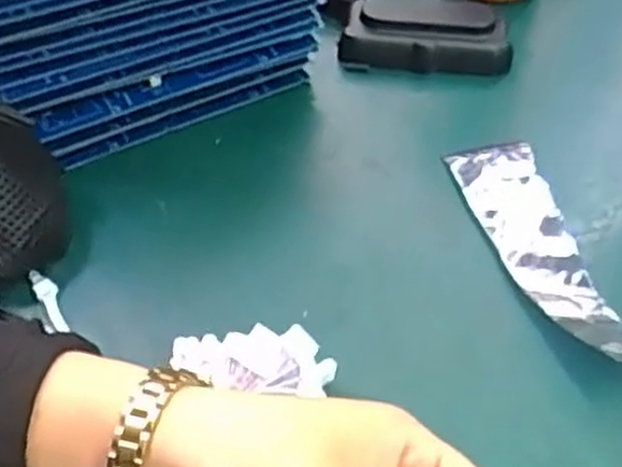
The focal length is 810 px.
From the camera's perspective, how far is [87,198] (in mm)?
444

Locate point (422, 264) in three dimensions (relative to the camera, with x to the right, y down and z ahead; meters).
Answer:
(0.059, 0.016, 0.424)

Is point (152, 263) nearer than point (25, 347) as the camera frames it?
No

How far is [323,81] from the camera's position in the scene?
1.708ft

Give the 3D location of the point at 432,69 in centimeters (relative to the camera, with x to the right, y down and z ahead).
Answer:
(7.8, -10.5, 52.2)

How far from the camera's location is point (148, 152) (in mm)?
475

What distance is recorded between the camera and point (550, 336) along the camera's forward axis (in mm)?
380

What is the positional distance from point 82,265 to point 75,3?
134mm

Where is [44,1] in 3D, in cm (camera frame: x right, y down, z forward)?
(-13.3, -11.6, 41.0)

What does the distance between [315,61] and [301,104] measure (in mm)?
29

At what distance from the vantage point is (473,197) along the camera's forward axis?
0.444 metres

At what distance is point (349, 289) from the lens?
0.419m

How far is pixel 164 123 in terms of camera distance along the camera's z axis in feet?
1.572

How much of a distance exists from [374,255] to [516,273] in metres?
0.075

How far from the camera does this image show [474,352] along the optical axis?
382 mm

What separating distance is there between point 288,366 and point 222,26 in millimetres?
218

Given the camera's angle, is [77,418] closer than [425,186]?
Yes

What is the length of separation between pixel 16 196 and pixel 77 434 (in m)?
0.161

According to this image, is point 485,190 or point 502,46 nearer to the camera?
point 485,190

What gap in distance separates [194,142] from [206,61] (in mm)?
47

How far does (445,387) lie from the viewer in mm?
374

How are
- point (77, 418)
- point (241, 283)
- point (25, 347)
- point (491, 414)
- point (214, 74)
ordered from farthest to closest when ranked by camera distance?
point (214, 74), point (241, 283), point (491, 414), point (25, 347), point (77, 418)

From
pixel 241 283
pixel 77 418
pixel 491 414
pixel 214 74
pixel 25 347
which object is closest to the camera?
pixel 77 418
